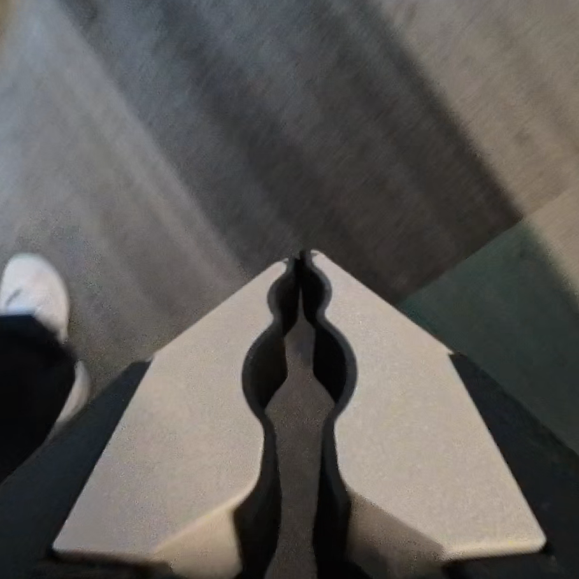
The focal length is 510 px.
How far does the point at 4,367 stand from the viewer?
606 millimetres

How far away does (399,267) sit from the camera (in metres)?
0.894

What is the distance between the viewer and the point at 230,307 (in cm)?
11.2

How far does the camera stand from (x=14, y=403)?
0.552 meters

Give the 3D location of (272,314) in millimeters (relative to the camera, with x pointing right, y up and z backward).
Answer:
(-3, -6, -108)

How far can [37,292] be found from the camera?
3.001 feet

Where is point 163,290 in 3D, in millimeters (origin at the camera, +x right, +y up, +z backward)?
(-228, -6, -937)

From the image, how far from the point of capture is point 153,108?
94.7cm

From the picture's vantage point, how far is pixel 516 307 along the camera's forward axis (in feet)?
2.862

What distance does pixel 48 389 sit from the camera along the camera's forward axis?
668 mm

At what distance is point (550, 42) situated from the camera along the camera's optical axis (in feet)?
2.868
